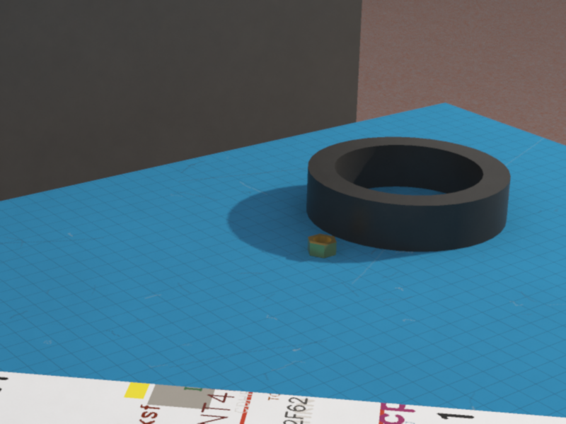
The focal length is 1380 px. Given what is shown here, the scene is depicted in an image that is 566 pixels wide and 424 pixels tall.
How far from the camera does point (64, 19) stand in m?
0.821

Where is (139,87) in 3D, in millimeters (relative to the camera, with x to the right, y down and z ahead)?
(-90, -78, 869)

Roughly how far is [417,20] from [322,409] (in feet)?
12.366

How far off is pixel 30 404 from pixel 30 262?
134 mm

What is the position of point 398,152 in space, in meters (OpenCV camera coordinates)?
(0.062, -0.032, 0.745)

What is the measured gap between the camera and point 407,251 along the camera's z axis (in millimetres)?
669

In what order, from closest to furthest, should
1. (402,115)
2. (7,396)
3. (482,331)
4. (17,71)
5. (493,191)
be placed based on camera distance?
(7,396), (482,331), (493,191), (17,71), (402,115)

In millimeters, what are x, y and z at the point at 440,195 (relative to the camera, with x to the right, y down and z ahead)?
(77, -8, 673)

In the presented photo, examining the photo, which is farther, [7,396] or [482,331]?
[482,331]

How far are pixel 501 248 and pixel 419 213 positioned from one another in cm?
4.7

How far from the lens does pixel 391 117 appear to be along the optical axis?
0.867 m

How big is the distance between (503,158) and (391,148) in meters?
0.089

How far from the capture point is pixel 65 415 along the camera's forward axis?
20.28 inches

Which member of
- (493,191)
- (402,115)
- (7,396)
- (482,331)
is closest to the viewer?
(7,396)

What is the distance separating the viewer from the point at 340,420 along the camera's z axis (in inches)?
20.34

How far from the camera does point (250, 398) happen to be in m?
0.530

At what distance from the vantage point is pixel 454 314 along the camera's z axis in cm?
60.5

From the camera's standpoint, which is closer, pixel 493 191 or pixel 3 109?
pixel 493 191

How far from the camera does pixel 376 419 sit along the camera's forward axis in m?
0.518

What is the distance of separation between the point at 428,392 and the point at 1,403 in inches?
6.45

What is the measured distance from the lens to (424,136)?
0.833m

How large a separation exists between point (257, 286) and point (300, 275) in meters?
0.024
